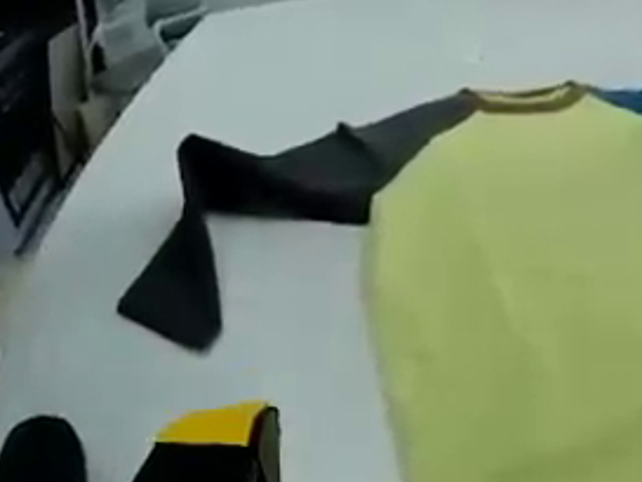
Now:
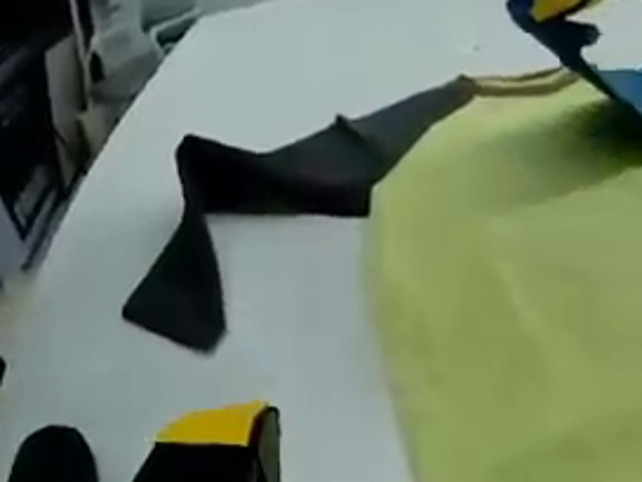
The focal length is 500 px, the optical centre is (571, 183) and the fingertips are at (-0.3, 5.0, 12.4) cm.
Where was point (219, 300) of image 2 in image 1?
[215, 299]
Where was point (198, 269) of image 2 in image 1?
[195, 267]
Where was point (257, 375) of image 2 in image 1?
[250, 375]
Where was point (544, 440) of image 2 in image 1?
[541, 450]
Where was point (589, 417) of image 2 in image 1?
[585, 428]
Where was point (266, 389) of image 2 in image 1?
[260, 389]
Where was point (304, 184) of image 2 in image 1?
[305, 189]
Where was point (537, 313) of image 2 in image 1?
[535, 326]
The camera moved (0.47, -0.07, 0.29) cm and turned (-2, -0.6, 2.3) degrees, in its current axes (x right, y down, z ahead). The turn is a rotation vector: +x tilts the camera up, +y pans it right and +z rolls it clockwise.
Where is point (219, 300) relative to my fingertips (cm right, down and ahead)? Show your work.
In image 1: (215, 299)
Lens distortion: too large to triangulate
Estimated depth ≈ 23.3 cm
Right of the camera ≈ -20.5 cm
Down from the camera ≈ 6.8 cm
Offset = (right, down, depth) − fingertips = (-20.5, 6.8, 23.3) − (-0.3, 5.0, 12.4) = (-20.2, 1.8, 10.9) cm
Is that point where the fingertips would close? no
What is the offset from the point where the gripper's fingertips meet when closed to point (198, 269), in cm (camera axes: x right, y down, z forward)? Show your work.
In image 1: (195, 267)
Lens distortion: too large to triangulate
Estimated depth ≈ 24.3 cm
Right of the camera ≈ -23.1 cm
Down from the camera ≈ 5.3 cm
Offset = (right, down, depth) − fingertips = (-23.1, 5.3, 24.3) − (-0.3, 5.0, 12.4) = (-22.8, 0.3, 11.9) cm
Is that point where the fingertips would close? no
